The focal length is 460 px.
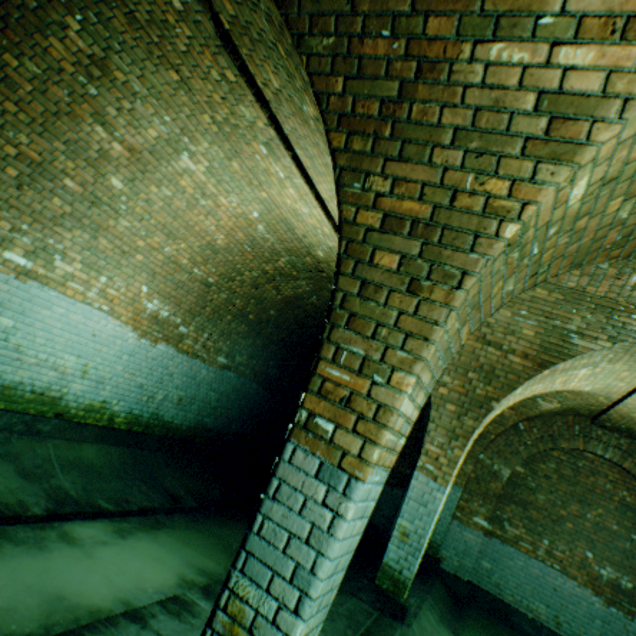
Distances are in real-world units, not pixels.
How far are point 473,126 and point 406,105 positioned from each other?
1.15 feet

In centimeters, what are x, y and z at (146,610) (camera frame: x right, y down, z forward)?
(-162, 273, 438)

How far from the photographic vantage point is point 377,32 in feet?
7.18

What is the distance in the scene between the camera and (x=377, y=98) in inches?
90.8

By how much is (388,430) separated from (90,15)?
4265 millimetres

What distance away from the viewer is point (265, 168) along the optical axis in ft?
17.5

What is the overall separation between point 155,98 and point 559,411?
9.93 meters

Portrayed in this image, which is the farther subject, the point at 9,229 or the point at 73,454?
the point at 73,454

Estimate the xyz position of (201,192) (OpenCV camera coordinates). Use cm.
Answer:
(-165, -178, 626)

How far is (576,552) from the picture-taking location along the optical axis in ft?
33.9

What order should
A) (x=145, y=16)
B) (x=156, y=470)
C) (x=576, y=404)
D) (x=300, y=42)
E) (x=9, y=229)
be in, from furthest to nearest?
1. (x=576, y=404)
2. (x=156, y=470)
3. (x=9, y=229)
4. (x=145, y=16)
5. (x=300, y=42)

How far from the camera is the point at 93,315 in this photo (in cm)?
651

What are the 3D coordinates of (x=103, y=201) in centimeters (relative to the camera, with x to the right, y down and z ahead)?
(-279, -153, 571)

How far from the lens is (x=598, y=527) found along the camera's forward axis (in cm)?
1037

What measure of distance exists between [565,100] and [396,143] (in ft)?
2.44

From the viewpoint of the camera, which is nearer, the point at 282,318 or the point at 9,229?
the point at 9,229

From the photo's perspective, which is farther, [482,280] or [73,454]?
[73,454]

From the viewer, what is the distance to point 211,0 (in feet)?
10.7

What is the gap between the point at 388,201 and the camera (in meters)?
2.39

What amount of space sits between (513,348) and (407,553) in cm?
316

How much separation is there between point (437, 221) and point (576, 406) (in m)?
8.84

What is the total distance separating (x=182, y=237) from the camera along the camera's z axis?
6.94 metres

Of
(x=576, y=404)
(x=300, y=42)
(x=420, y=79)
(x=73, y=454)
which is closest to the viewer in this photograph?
(x=420, y=79)
